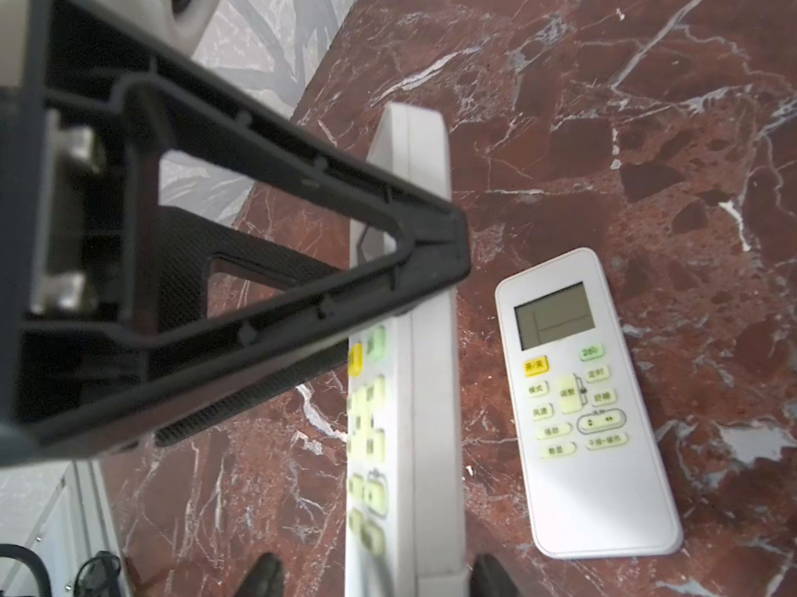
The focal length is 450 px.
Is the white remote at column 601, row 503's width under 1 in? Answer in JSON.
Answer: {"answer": false}
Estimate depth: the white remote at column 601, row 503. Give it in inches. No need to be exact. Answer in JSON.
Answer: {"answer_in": 7}
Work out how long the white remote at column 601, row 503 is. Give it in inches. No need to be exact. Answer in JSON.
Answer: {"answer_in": 5}
